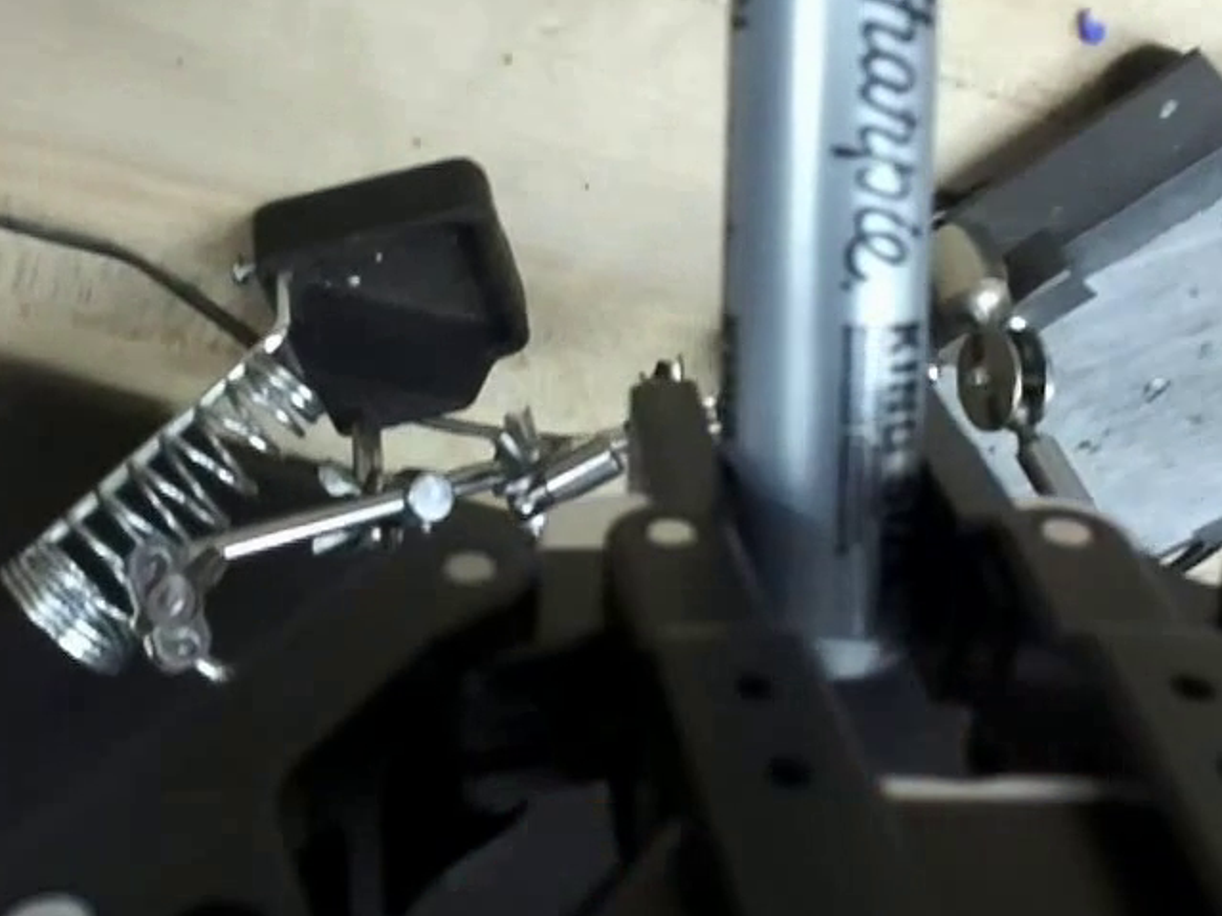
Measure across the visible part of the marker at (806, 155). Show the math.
True size ≈ 2.0 cm
Edge pixels: (727, 153), (932, 159)
Apparent size = √((932 − 727)² + (159 − 153)²) = 205 px
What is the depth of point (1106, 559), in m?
0.124
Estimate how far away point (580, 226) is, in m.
0.343
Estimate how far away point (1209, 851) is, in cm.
8.0
